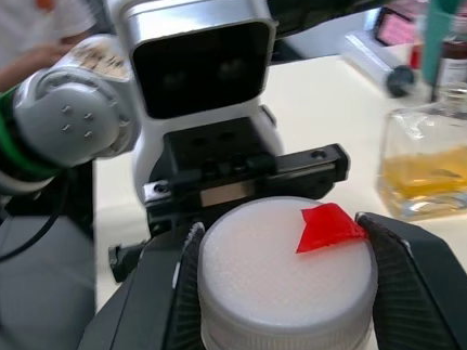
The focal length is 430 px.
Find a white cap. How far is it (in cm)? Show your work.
Location: (287, 314)
Edge pixels: (199, 287), (372, 304)
Size in the image = √((372 - 199)² + (304 - 287)²) = 174 px
Actual size ≈ 3.4 cm
Depth = focal length · actual size / size in the image = 430 · 3.4 / 174 = 8.4 cm
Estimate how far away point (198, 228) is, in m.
0.095
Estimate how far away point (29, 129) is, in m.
0.233
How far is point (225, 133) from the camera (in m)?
0.151
